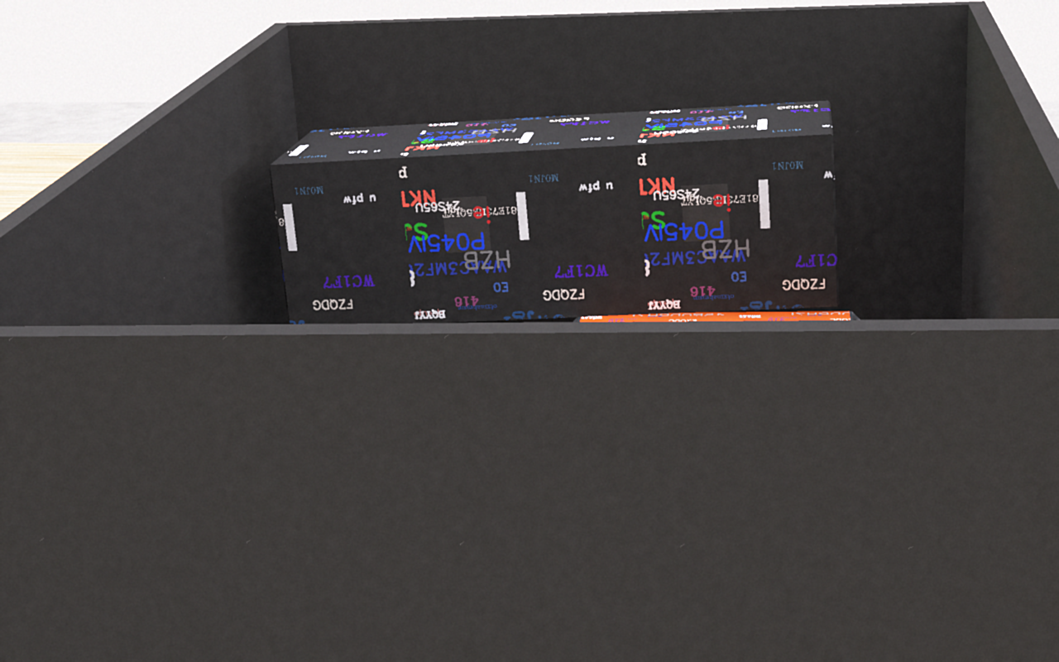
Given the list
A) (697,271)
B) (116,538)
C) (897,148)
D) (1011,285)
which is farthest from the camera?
(897,148)

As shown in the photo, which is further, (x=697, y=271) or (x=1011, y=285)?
(x=697, y=271)

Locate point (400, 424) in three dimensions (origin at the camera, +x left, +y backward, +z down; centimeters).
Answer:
(3.0, -43.1, 2.1)

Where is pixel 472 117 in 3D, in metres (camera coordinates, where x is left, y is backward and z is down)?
(0.024, -0.811, -0.092)

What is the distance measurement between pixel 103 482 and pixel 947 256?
0.459 m

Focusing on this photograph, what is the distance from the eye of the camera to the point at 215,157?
708mm

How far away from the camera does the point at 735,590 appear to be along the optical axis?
0.434 metres

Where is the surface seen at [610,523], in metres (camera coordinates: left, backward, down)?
(-0.019, -0.432, 0.044)

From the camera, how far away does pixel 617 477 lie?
0.428 metres

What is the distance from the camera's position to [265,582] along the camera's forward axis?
450mm

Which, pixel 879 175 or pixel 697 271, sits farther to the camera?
pixel 879 175

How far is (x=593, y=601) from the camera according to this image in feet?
1.443

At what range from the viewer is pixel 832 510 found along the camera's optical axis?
0.424 m

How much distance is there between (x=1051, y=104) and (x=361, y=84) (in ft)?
14.211

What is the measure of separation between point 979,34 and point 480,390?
0.369 meters

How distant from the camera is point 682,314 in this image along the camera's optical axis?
2.330 ft

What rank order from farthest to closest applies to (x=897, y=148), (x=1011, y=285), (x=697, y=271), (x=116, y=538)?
(x=897, y=148)
(x=697, y=271)
(x=1011, y=285)
(x=116, y=538)

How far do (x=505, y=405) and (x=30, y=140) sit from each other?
16.154 feet

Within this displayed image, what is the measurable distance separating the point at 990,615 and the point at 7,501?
0.232 m

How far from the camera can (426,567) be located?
0.443m

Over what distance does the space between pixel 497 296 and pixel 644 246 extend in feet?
0.195

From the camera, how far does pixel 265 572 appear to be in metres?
0.449

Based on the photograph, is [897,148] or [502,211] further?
[897,148]
